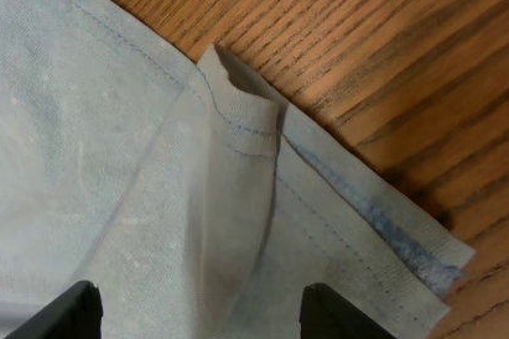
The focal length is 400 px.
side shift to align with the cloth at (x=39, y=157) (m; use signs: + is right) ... -0.070
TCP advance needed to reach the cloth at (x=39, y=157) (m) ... 0.086
